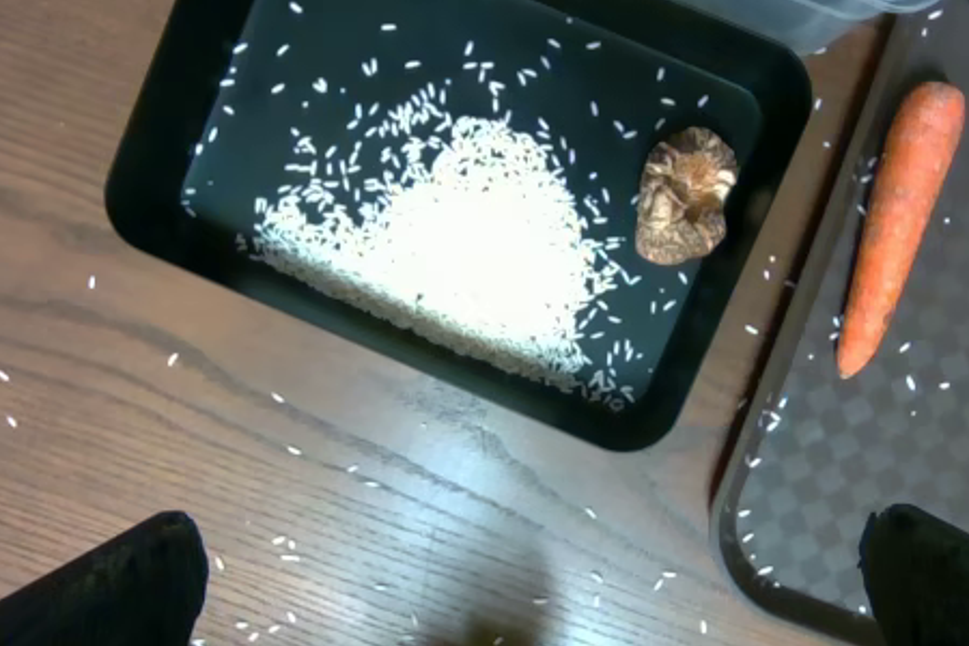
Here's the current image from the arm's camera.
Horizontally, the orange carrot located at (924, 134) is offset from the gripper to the right.
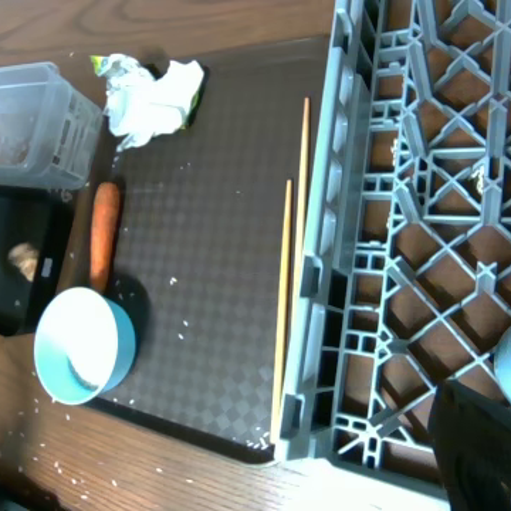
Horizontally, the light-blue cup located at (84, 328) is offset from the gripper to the left.
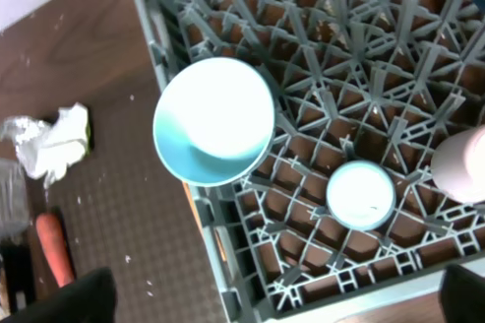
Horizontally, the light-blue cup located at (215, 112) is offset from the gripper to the left.
